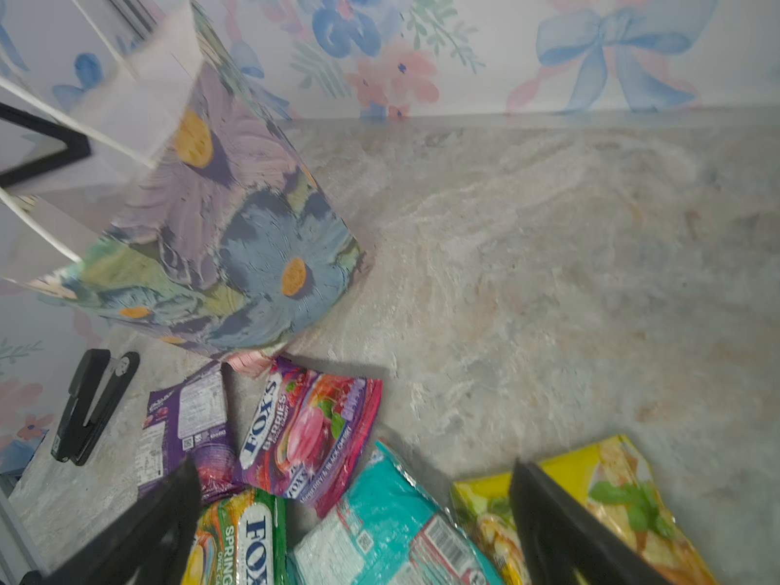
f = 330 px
Operator: With 12 o'clock as straight ahead, which is closer to the direction of the yellow packet at [604, 474] for a viewer in front of the camera looking back at it: 9 o'clock or 3 o'clock?
Robot: 9 o'clock
Operator: A person facing the same way as the camera: which side of the yellow packet at [604, 474] is the teal packet at [386, 537] on for them, right or left?
Robot: left
